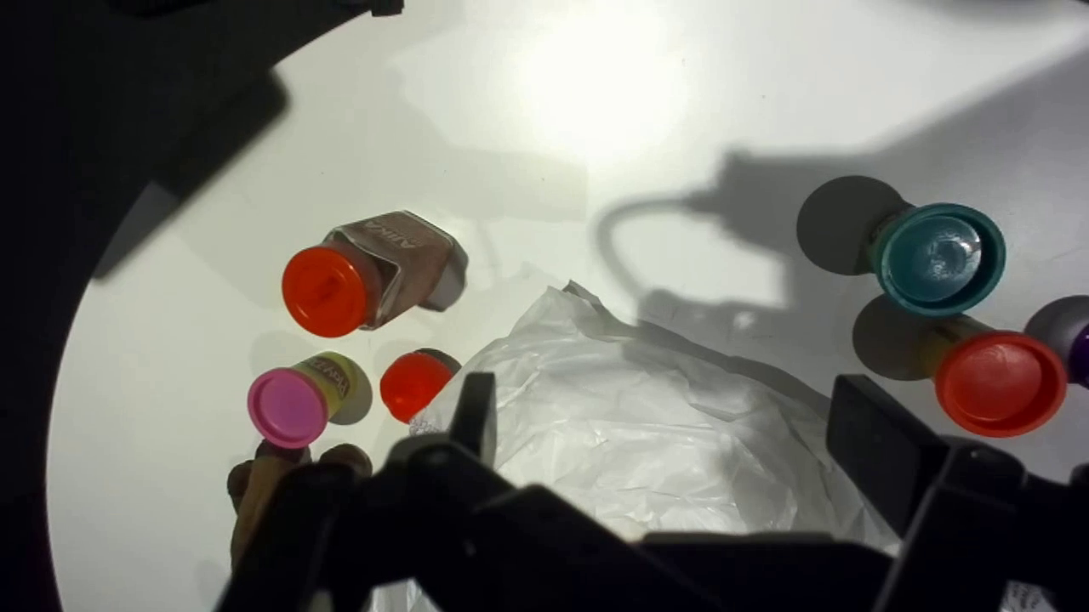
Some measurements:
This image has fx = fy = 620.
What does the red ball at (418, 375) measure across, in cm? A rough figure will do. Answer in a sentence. The physical width of the red ball at (418, 375) comes out to 4 centimeters.
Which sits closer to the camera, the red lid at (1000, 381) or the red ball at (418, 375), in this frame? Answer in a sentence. Weighing the red lid at (1000, 381) against the red ball at (418, 375) for camera distance, the nearer is the red lid.
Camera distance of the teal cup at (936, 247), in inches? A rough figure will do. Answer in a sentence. Measured from the camera, the teal cup at (936, 247) is 11 inches away.
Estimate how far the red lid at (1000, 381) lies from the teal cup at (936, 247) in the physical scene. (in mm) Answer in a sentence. The direct distance between the teal cup at (936, 247) and the red lid at (1000, 381) works out to 74 millimeters.
